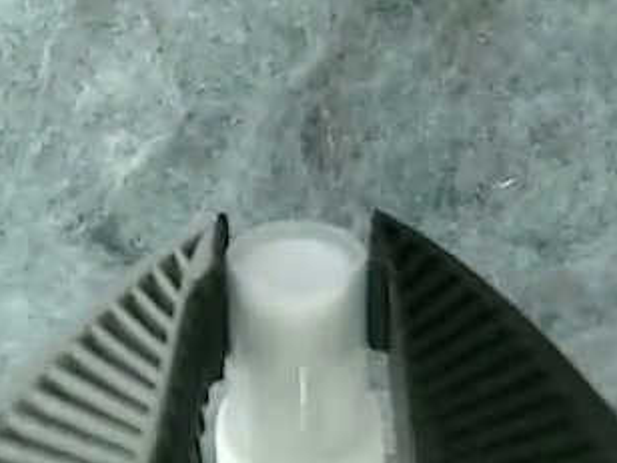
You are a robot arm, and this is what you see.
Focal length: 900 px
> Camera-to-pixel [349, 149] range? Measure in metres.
0.163 m.
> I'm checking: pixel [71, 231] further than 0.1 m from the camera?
Yes.
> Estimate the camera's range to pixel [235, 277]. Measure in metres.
0.126 m.
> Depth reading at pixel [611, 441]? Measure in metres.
0.090 m.
